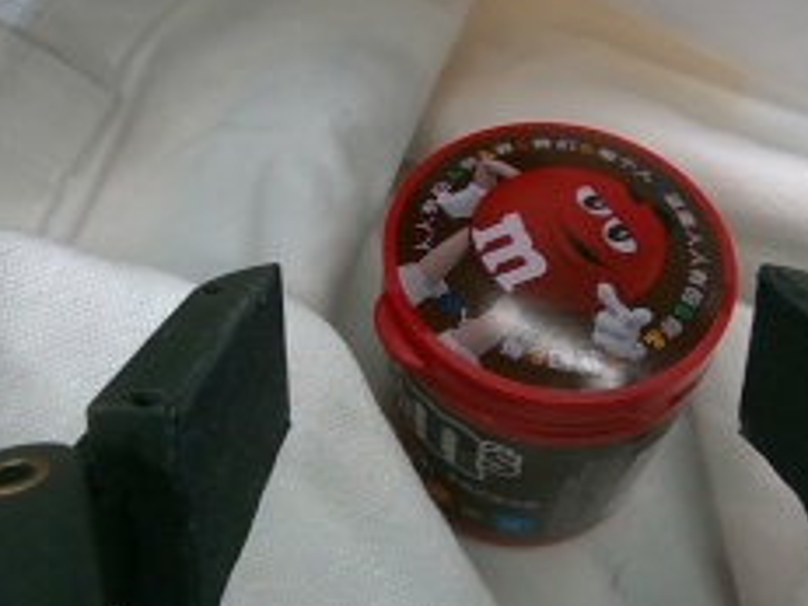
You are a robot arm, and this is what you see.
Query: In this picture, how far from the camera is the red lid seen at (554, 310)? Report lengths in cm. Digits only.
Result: 12.6
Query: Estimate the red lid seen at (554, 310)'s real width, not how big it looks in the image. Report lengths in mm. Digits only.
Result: 62
